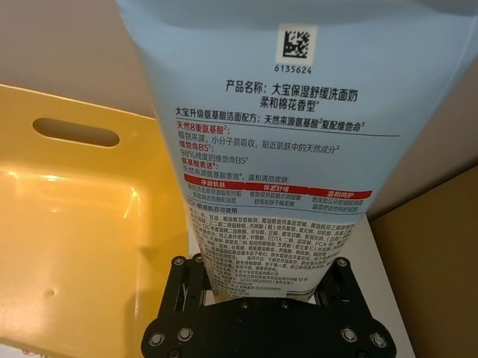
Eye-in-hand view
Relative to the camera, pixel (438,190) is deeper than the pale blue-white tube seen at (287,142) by 37.8 cm.
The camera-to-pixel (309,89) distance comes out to 6.0 cm.
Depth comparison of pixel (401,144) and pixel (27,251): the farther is pixel (27,251).
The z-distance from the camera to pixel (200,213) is 9.3 cm.
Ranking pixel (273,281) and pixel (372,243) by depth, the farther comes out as pixel (372,243).
